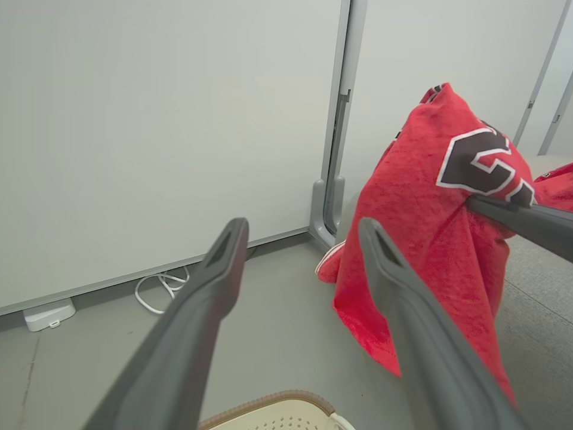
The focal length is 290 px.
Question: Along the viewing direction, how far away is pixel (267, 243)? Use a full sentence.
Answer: Seen from the camera, pixel (267, 243) lies at a depth of 99.2 cm.

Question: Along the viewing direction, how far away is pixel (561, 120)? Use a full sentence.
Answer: Seen from the camera, pixel (561, 120) lies at a depth of 115.4 cm.

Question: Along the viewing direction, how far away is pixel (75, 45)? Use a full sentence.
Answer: Seen from the camera, pixel (75, 45) lies at a depth of 49.5 cm.

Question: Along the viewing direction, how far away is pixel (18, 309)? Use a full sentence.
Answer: Seen from the camera, pixel (18, 309) lies at a depth of 65.1 cm.

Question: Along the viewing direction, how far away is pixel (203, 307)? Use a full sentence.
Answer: Seen from the camera, pixel (203, 307) lies at a depth of 7.4 cm.

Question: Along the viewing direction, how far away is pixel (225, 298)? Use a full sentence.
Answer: Seen from the camera, pixel (225, 298) lies at a depth of 8.5 cm.

